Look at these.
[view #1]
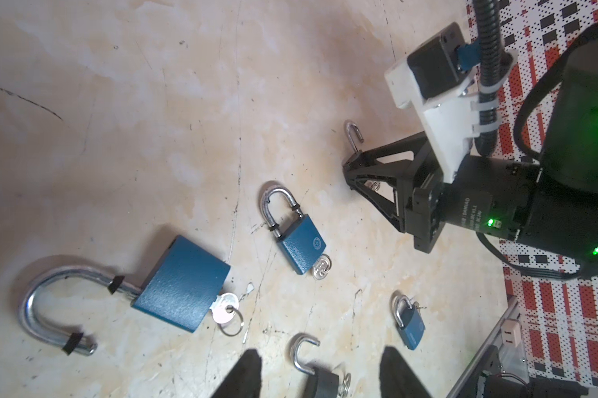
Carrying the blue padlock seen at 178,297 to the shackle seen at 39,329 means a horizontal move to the left in the frame.
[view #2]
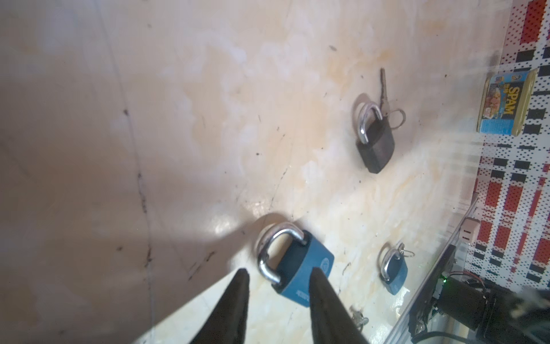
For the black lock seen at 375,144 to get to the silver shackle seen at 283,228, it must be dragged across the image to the left.
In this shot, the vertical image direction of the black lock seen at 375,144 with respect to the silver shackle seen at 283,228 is up.
